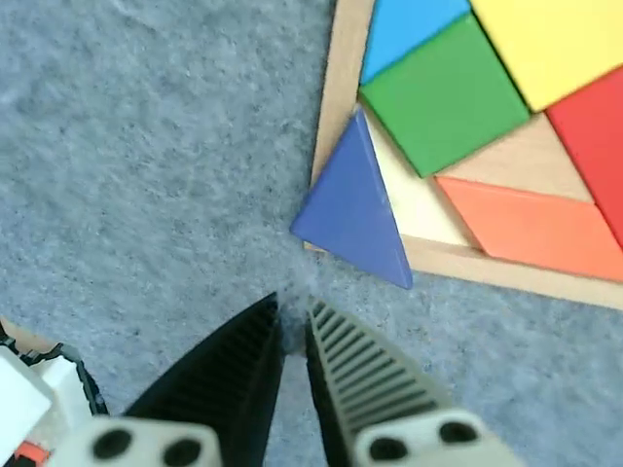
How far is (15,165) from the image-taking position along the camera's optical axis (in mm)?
178

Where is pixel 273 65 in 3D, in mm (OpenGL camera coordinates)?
(-12, 54, -141)

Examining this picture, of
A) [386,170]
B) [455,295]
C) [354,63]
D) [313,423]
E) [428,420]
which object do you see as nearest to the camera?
[428,420]

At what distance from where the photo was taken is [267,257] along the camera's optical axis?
0.18 metres

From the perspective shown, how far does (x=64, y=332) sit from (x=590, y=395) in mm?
243

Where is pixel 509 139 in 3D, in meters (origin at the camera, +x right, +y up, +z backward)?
(0.058, 0.027, -0.129)

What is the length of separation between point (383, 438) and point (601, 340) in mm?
137

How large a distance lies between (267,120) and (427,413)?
106 millimetres

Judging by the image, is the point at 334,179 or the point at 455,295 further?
the point at 455,295

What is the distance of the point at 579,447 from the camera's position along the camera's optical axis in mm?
196

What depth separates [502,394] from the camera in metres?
0.19

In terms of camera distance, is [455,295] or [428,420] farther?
[455,295]

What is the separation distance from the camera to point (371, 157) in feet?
0.44

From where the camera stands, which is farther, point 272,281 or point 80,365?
point 80,365

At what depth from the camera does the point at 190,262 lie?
186mm

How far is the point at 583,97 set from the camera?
12.0 cm

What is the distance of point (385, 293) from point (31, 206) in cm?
15.3

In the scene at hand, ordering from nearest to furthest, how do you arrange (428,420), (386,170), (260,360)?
(428,420), (260,360), (386,170)

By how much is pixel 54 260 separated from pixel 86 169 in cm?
5.3

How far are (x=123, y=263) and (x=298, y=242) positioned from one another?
3.17 inches

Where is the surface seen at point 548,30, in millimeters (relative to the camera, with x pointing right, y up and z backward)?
(61, 52, -113)

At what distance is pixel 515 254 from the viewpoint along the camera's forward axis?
14.6 cm

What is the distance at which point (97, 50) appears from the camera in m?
0.15
